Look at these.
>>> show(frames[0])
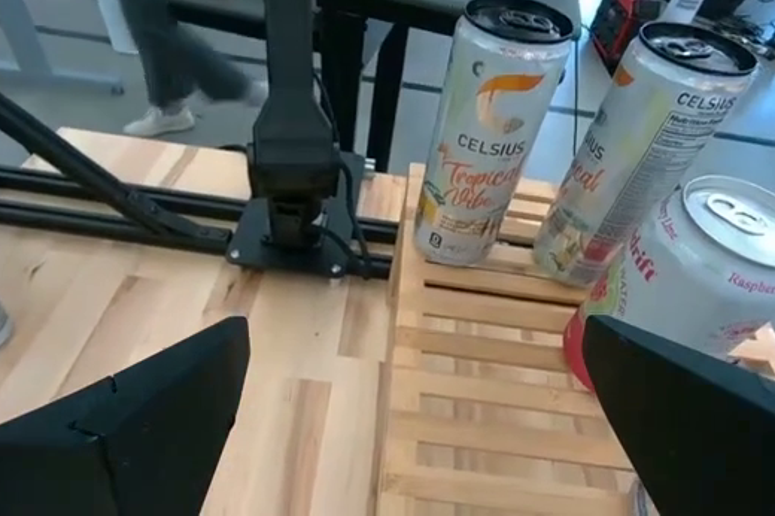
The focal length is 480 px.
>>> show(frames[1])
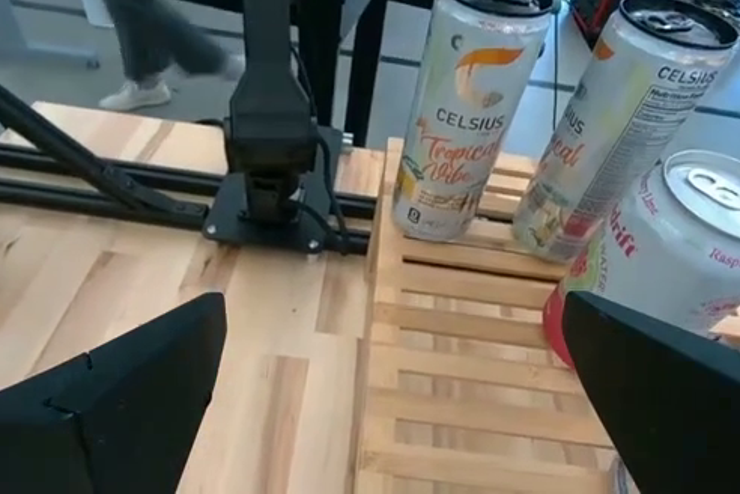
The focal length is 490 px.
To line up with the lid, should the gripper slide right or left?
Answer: right
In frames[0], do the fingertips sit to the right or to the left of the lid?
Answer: left
